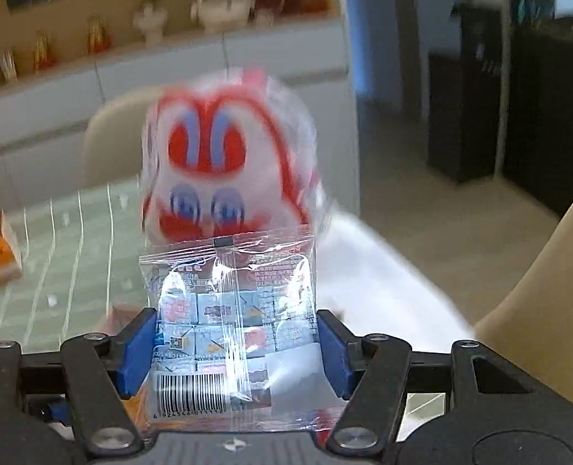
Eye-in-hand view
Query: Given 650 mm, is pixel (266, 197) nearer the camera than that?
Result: Yes
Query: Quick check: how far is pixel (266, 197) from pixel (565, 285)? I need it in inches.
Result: 18.4 in
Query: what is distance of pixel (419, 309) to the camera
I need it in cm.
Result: 36.8 cm
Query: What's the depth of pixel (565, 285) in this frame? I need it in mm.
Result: 509 mm
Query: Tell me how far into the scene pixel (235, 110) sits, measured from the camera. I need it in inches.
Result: 14.5 in
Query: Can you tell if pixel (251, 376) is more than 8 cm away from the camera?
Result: Yes
